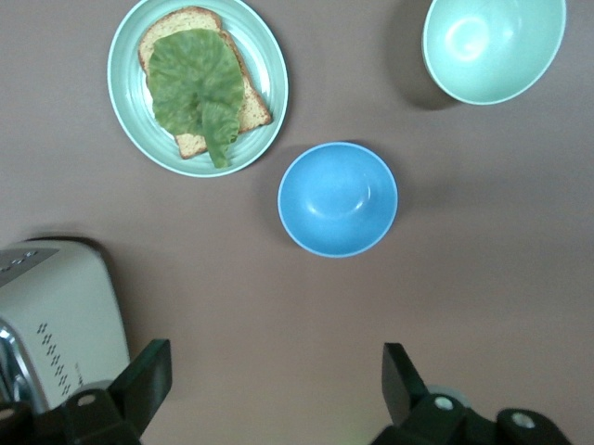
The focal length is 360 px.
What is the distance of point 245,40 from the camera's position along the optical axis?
1.293 feet

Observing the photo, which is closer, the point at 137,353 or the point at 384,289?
the point at 384,289

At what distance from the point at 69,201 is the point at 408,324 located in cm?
49.7

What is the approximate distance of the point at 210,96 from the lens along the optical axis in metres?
0.389

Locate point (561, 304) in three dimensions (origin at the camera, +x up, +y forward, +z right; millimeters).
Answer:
(-112, 508, 372)

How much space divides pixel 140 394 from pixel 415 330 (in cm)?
47.1

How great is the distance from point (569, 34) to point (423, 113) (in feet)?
0.568

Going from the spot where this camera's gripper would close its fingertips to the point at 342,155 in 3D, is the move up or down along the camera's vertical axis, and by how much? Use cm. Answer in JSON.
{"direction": "up", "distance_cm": 14.5}

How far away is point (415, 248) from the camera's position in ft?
1.589

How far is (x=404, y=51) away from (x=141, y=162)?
1.119 ft

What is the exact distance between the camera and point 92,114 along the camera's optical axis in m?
0.431

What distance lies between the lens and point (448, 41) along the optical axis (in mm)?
389

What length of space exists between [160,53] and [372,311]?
420mm

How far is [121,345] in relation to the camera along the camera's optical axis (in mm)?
502

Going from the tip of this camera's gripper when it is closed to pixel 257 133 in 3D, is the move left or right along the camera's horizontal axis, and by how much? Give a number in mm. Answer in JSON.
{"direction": "left", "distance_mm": 40}

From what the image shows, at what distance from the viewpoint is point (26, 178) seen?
18.01 inches

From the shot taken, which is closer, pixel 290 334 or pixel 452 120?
pixel 452 120

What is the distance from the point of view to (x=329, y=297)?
51.0cm

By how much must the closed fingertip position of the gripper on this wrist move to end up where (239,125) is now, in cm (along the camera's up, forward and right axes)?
(17.7, 24.5, -5.8)

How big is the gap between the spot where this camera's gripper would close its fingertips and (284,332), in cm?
37.9

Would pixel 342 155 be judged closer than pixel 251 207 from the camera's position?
Yes

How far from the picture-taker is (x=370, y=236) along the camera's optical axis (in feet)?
1.407

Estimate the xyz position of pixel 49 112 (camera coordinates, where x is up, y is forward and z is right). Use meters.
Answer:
(0.138, 0.430, -0.302)

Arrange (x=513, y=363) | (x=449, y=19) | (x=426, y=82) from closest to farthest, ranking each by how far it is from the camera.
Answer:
1. (x=449, y=19)
2. (x=426, y=82)
3. (x=513, y=363)

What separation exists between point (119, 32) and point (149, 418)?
397 mm

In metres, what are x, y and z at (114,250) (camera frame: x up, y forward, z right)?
(-0.033, 0.491, -0.254)

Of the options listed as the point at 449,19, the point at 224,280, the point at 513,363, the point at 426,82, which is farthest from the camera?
the point at 513,363
